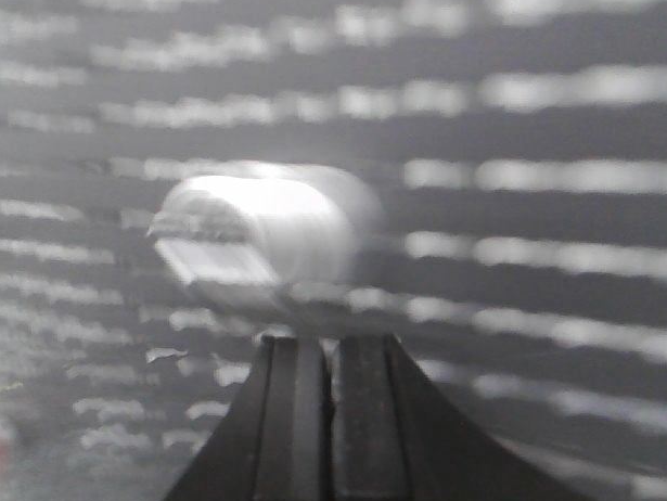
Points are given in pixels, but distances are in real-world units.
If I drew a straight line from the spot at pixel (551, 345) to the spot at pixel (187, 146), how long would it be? Estimated: 11.0 cm.
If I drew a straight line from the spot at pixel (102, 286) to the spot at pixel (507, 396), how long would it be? Estimated: 14.2 cm.
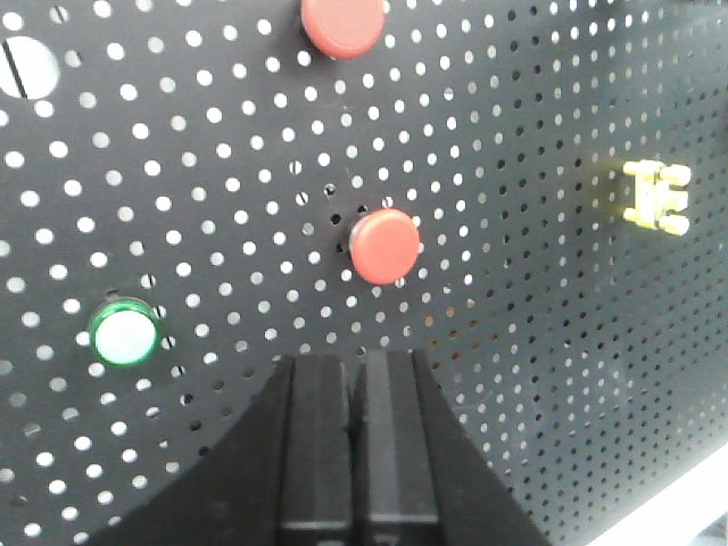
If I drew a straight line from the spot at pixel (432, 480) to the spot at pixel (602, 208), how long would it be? Estimated: 34.6 cm.
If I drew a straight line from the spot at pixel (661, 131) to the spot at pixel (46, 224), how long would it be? Estimated: 37.9 cm.
